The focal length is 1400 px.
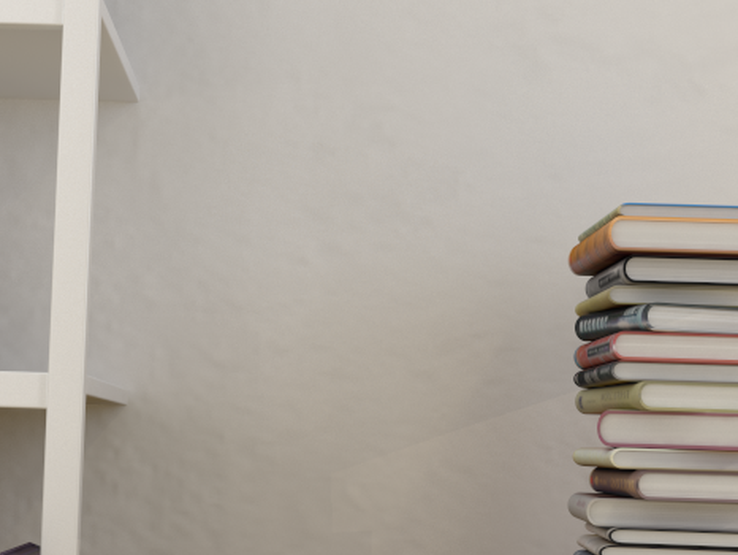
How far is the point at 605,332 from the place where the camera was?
181 cm

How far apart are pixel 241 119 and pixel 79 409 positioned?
67cm

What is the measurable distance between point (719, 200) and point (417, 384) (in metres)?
0.54

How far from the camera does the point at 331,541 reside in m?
2.09

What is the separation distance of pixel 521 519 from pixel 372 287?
41 centimetres

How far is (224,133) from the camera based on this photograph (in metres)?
2.16

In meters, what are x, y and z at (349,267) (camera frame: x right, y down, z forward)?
(-0.03, -0.02, 2.14)

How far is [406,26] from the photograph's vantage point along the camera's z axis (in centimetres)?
219

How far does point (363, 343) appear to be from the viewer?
2.13m

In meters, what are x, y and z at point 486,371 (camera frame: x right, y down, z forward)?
(0.18, 0.14, 2.13)

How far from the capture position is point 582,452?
1867 millimetres

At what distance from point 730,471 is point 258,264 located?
2.56 feet

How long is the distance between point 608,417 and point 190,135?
2.65 feet

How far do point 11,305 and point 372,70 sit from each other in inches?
25.9

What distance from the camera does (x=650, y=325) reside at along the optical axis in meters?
1.71

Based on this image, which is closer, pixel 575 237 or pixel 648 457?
pixel 648 457

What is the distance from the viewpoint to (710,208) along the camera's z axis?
1737 millimetres

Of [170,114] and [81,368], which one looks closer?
[81,368]

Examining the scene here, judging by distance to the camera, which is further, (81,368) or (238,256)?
(238,256)

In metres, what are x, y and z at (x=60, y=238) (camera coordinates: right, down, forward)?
(-0.37, -0.05, 1.67)

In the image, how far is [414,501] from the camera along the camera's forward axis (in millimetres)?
2105
